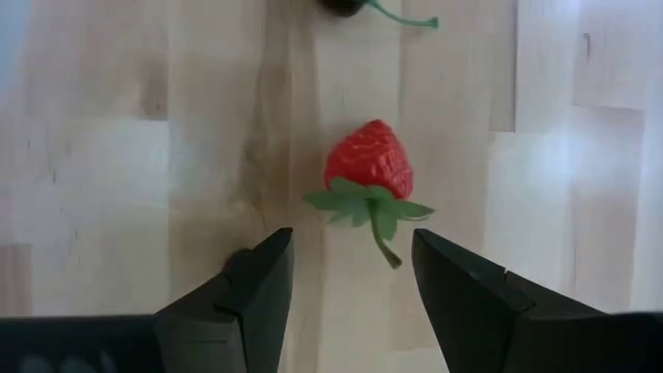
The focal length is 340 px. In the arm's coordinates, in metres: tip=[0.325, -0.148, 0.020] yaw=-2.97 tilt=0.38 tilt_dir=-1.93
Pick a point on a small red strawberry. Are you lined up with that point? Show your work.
Small red strawberry: at (370, 161)
Going straight down, the gripper lands at: (340, 228)
Gap right in the image ≈ 0.004 m
Gap up in the image ≈ 0.027 m
Image right, in the arm's axes = (cos(yaw), sin(yaw)) = (cos(-2.97), sin(-2.97)) = (-0.985, -0.171)
Image up, in the arm's axes = (-sin(yaw), cos(yaw)) = (0.171, -0.985)
Move = gap right × image right + gap up × image up = 0.004 × (-0.985, -0.171) + 0.027 × (0.171, -0.985) = (0.001, -0.027) m
Goal = tip + move = (0.325, -0.148) + (0.001, -0.027) = (0.326, -0.175) m
Distance to move = √(0.001² + (-0.027)²) = 0.027 m
Lined up (within 0.02 m)? 0.027 ≥ 0.02, so no
